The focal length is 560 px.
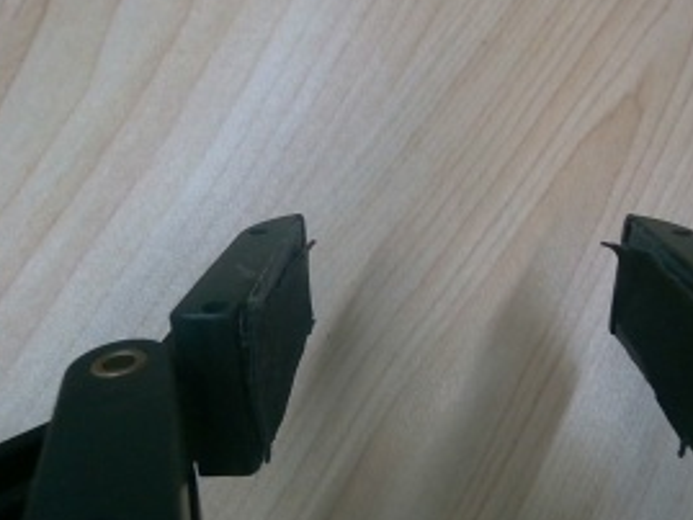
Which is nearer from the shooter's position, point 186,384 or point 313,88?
point 186,384

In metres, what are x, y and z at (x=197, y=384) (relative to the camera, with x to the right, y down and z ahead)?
(-0.019, 0.016, 0.075)

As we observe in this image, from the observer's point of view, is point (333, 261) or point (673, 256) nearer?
point (673, 256)

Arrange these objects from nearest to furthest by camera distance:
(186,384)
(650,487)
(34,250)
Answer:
1. (186,384)
2. (650,487)
3. (34,250)

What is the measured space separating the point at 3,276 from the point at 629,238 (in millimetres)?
125

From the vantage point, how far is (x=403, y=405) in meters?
0.112

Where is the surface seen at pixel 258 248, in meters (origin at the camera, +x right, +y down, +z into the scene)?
(-0.013, -0.002, 0.090)

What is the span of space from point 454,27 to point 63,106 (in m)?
0.094

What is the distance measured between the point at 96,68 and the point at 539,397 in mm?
126

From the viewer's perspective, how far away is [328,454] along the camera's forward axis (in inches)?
4.36

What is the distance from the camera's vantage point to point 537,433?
109 mm

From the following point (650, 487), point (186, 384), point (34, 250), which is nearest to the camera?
point (186, 384)

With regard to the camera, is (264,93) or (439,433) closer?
(439,433)

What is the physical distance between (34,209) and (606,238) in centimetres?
12.6

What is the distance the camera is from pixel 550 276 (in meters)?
0.118

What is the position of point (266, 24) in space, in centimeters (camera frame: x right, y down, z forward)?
(-1.9, -5.8, 14.1)

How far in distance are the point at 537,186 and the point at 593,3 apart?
0.055 metres

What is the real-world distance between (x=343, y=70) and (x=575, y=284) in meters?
0.074

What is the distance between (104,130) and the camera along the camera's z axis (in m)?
0.136

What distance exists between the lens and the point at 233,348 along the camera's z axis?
0.072 m

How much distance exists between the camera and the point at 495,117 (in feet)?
0.426

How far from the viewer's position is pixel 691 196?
121 millimetres

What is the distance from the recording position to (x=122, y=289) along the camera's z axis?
0.407ft
